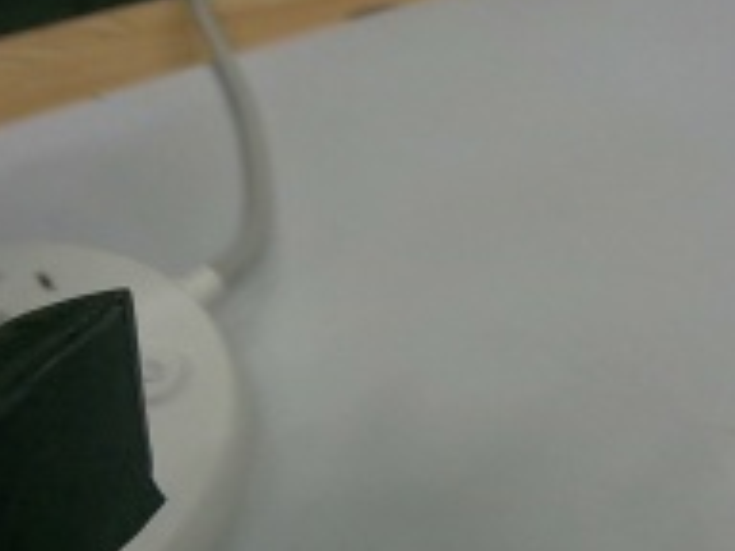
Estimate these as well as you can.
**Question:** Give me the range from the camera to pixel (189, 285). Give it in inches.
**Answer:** About 9.1 inches.

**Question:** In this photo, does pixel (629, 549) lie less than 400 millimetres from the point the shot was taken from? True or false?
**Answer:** True.

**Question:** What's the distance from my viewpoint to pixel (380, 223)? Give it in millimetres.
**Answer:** About 284 millimetres.

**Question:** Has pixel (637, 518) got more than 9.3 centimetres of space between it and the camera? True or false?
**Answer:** True.

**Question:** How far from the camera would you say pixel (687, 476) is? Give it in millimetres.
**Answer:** About 213 millimetres.

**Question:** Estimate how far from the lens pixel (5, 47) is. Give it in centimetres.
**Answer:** About 39.3 centimetres.

